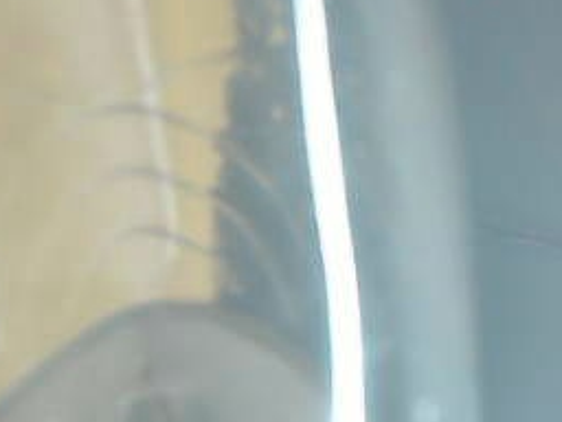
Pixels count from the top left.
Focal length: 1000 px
What's the range from the camera to the spot at pixel (x=488, y=47) in m? Digits only.
Answer: 1.61
What's the range from the camera to the spot at pixel (x=556, y=350) in m? Digits only.
Answer: 1.65
What's the range from the camera to the spot at pixel (x=473, y=20) in m? Digits only.
Answer: 1.61
What's the range from the camera to the spot at pixel (x=523, y=368) in m? Digits only.
Answer: 1.67
What's the range from the camera to the spot at pixel (x=514, y=128) in m? Digits only.
Answer: 1.62
What's the range from the camera to the spot at pixel (x=510, y=352) in m? Digits only.
Answer: 1.67
